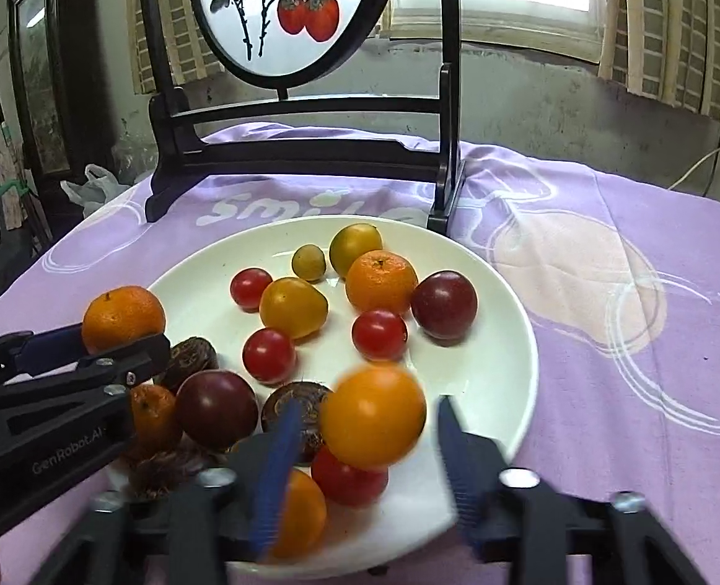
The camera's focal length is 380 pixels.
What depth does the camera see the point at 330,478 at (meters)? 0.139 m.
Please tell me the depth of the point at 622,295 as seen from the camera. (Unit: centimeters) 23.6 cm.
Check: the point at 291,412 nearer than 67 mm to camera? No.
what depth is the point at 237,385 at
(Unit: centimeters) 16.9 cm.
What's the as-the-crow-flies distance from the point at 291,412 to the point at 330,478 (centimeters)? 4.8 cm.
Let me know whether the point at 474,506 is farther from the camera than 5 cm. Yes.
